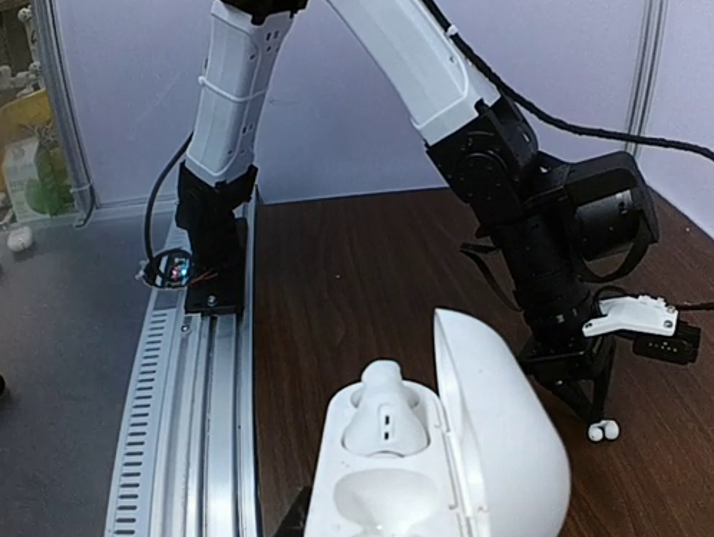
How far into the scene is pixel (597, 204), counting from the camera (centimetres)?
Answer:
30.8 cm.
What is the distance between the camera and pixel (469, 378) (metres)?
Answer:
0.080 m.
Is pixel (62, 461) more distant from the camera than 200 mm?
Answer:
Yes.
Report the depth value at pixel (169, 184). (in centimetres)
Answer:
74.9 cm.
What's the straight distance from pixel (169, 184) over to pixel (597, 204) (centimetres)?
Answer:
65.3 cm.
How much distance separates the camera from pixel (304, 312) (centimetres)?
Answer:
53.7 cm.
